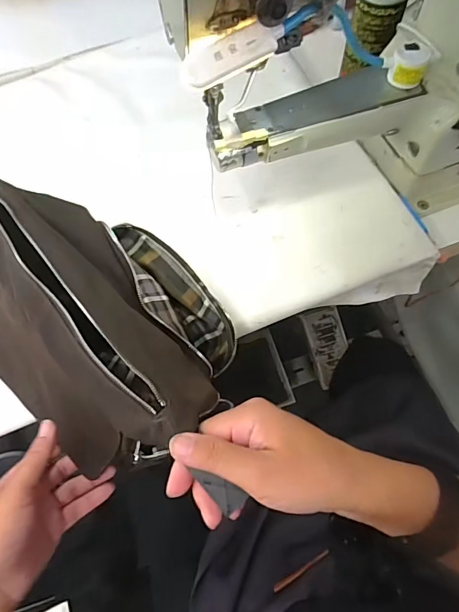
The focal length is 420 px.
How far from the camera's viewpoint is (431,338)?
0.88 m

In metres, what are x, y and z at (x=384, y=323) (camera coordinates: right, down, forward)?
(0.441, 0.050, 1.182)

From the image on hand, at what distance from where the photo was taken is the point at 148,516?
51.7cm

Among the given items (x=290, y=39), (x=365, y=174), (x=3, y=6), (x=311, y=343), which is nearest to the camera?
(x=290, y=39)

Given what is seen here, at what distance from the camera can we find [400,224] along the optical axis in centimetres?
52.7

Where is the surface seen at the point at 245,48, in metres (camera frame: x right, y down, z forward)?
(0.012, -0.193, 0.313)

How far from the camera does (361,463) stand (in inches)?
10.93

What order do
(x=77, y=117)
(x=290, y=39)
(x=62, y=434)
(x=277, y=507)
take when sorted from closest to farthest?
(x=277, y=507)
(x=290, y=39)
(x=62, y=434)
(x=77, y=117)

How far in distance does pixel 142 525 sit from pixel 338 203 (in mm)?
481

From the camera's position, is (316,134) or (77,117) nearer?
(316,134)

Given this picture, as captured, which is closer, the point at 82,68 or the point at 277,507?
the point at 277,507

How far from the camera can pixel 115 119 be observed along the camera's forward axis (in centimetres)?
65.4

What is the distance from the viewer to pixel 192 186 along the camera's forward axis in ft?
1.92

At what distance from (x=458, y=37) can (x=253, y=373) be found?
2.900 ft

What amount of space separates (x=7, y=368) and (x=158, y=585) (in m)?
0.31

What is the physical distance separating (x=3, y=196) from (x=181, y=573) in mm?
461

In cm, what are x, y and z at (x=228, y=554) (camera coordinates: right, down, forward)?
(-0.2, 27.1, 45.4)

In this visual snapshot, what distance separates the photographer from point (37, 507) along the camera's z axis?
15.37 inches

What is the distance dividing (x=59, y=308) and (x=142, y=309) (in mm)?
83

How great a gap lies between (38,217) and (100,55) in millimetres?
495

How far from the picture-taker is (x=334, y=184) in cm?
55.9

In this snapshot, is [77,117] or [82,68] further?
[82,68]

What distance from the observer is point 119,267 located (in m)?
0.42
